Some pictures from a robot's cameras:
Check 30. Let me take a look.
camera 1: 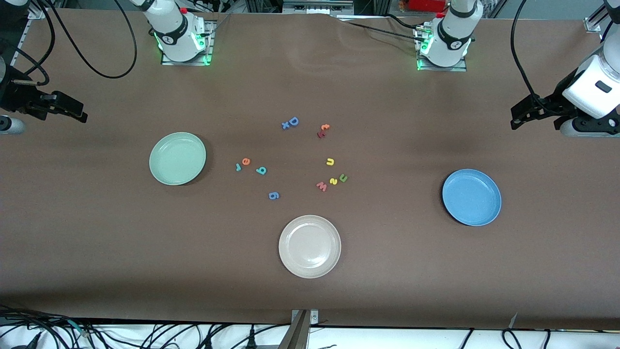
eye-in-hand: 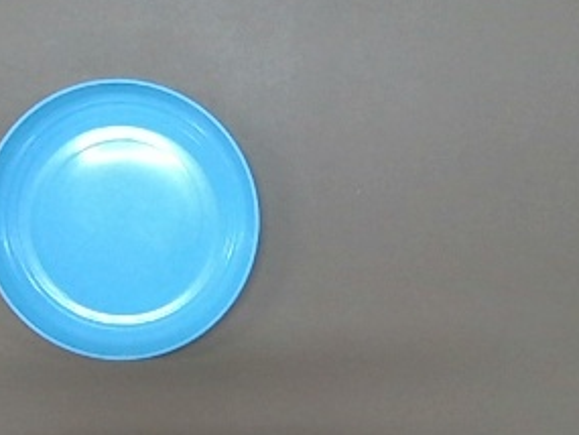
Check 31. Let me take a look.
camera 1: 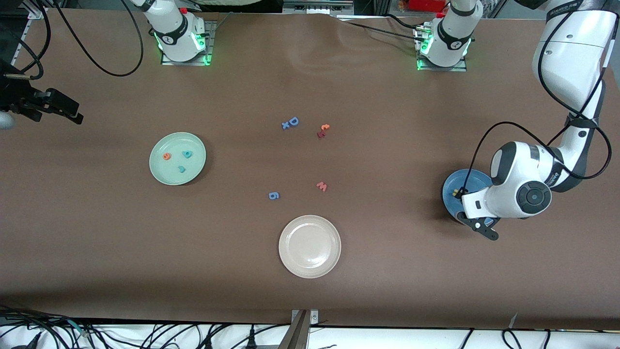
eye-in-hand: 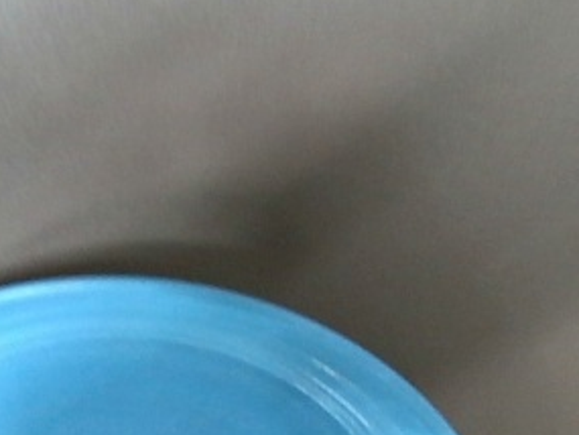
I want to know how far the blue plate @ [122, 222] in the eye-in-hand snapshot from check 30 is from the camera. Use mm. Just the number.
559

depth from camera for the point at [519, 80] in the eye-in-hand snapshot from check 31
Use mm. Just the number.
186

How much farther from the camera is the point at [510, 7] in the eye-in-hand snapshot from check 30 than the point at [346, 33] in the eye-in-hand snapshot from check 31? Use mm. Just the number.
411

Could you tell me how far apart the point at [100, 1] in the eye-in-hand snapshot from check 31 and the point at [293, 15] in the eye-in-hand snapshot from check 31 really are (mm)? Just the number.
42

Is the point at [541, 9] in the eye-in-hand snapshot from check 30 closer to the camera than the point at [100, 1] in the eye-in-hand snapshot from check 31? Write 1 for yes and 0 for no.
0

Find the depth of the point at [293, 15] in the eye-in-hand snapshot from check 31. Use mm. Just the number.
175

